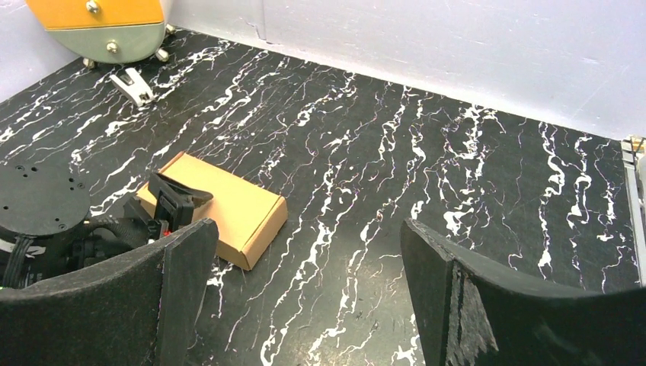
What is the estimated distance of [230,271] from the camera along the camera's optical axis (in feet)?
1.405

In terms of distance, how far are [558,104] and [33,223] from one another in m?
0.749

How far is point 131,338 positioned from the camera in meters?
0.083

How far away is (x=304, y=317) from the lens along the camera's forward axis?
0.392m

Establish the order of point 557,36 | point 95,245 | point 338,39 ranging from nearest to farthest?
point 95,245 < point 557,36 < point 338,39

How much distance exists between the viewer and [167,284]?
0.102 meters

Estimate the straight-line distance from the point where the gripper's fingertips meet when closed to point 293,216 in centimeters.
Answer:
33.4

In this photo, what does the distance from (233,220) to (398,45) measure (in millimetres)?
478

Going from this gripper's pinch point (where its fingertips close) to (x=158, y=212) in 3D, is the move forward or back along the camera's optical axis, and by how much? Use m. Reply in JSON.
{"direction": "forward", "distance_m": 0.189}

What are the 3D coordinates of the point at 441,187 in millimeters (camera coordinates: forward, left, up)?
(514, -183, -1)

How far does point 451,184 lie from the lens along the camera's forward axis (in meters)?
0.518

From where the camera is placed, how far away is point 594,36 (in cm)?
51.0

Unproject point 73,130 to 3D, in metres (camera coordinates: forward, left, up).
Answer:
(0.595, 0.456, 0.101)

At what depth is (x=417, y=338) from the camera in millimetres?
377

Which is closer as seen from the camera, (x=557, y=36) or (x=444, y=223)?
(x=444, y=223)

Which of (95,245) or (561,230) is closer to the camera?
(95,245)

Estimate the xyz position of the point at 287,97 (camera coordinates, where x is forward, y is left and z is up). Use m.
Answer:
(0.655, 0.072, 0.177)

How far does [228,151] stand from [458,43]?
458 mm

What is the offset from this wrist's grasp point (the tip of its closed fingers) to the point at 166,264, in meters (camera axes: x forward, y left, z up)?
(-0.048, 0.041, -0.007)

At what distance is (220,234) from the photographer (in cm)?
40.2

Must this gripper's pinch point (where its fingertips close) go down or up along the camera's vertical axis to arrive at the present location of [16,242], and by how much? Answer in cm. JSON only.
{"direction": "down", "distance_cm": 2.0}

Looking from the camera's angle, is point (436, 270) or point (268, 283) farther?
point (268, 283)

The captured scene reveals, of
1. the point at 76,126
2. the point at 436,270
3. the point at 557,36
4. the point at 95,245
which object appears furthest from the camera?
the point at 76,126

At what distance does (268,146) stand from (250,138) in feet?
0.130

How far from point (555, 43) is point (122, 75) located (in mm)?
832

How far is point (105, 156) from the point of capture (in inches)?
21.83

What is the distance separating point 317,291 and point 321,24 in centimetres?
54.9
